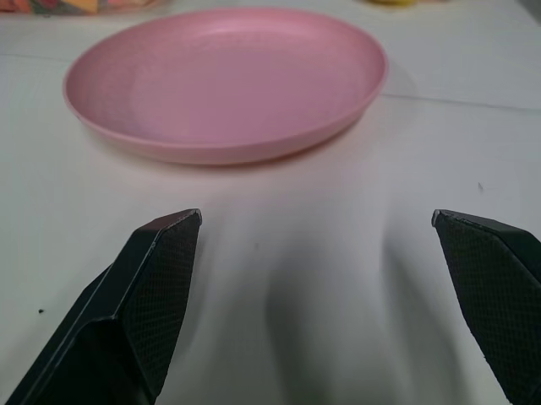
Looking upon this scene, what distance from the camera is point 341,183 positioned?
164 mm

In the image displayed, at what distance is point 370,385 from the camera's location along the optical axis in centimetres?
10.2

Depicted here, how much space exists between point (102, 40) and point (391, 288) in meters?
0.234

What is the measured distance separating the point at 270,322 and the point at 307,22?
23.0 centimetres

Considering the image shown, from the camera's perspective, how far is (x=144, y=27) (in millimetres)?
244

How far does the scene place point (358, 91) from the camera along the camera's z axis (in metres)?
0.202

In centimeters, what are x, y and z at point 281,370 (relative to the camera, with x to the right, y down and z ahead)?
(0.5, 5.3, 10.4)

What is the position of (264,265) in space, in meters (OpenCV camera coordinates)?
(-0.001, 0.025, 0.132)

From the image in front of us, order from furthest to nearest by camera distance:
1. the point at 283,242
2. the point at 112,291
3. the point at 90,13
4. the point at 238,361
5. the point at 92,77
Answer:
the point at 90,13
the point at 92,77
the point at 283,242
the point at 238,361
the point at 112,291

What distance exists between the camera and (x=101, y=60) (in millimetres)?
219

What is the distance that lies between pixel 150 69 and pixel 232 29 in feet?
0.257

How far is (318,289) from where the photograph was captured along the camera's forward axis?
12.4 cm

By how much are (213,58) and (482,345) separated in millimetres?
246

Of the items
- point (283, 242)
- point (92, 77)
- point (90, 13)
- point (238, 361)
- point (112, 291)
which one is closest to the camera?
point (112, 291)

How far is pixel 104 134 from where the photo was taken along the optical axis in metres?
0.149

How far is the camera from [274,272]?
129 mm

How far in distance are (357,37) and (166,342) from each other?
22.6 centimetres

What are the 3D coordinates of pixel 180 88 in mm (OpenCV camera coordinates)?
(-59, -79, 228)

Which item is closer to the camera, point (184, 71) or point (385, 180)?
point (385, 180)

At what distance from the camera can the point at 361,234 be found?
14.2 centimetres

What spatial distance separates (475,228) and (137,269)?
80 millimetres

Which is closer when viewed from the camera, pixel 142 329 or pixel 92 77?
pixel 142 329

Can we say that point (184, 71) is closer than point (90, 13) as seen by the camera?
Yes
